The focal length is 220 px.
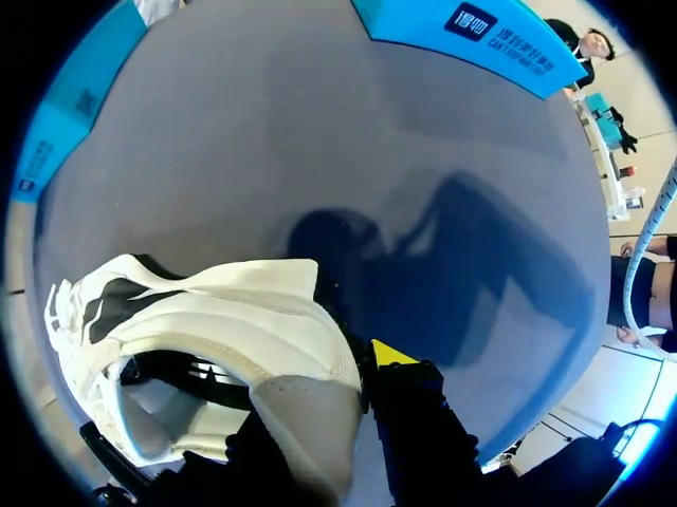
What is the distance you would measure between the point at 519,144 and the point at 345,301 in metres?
0.288

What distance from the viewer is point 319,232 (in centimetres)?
15.7

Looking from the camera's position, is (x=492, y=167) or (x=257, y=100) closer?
(x=257, y=100)

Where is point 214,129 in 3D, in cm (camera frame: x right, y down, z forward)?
(-11.8, -11.1, 13.8)

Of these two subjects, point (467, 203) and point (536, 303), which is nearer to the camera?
point (467, 203)

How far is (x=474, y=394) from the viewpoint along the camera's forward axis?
189 mm

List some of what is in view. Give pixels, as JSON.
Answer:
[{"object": "shoe", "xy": [234, 318]}]

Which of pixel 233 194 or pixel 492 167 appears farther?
pixel 492 167

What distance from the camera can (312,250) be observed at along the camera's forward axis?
0.157m

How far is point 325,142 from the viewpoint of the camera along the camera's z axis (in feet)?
0.511

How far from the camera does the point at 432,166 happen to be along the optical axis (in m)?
0.172

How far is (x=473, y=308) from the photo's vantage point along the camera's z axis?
0.183 metres

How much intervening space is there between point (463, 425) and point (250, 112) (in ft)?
1.300

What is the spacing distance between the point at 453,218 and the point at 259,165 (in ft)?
0.538

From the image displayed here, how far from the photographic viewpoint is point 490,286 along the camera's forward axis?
18.7 cm

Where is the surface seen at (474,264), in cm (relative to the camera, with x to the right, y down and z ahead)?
(11.1, 0.4, 18.2)

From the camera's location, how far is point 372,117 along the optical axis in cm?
16.2

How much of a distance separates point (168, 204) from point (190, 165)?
3.7 cm
